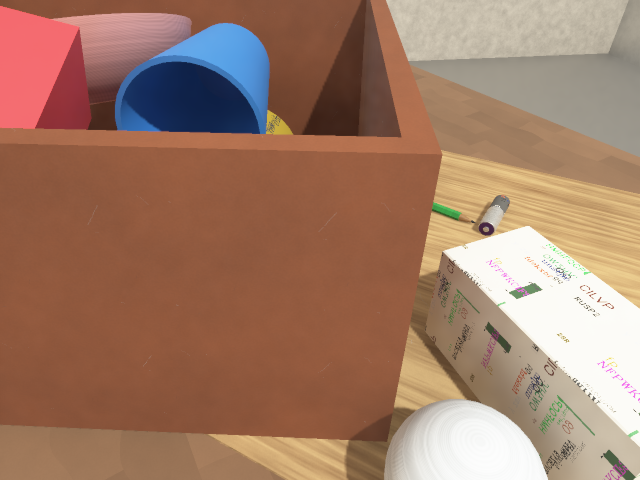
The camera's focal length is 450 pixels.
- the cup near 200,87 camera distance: 13.3 in
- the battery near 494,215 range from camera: 15.1 in
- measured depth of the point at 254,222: 6.1 in
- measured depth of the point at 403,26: 137.5 in
